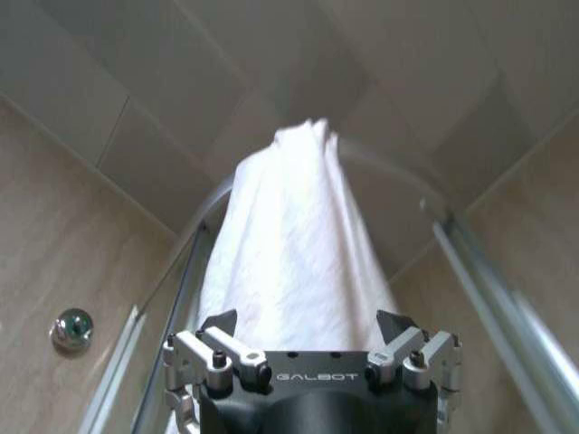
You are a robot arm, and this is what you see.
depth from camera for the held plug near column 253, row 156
I don't see the held plug anywhere in the frame.
